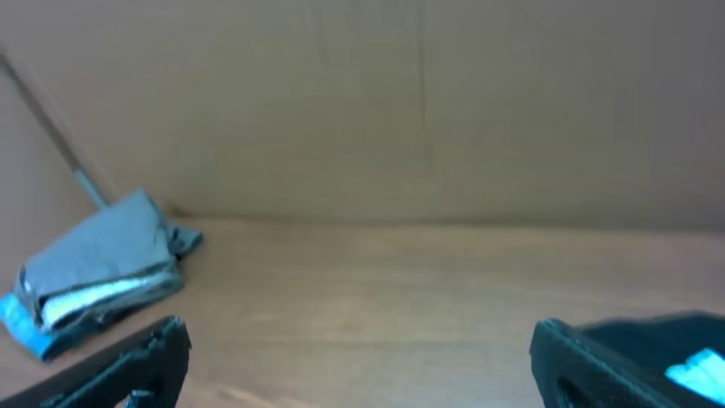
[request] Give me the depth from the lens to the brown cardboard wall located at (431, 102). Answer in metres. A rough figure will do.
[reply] 0.56
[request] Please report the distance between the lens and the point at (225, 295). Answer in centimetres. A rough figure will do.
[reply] 64
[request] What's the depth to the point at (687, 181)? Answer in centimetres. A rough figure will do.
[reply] 53
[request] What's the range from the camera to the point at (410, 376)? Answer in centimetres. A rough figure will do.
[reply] 45
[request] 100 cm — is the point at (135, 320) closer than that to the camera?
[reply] yes
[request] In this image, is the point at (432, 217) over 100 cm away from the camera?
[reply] no
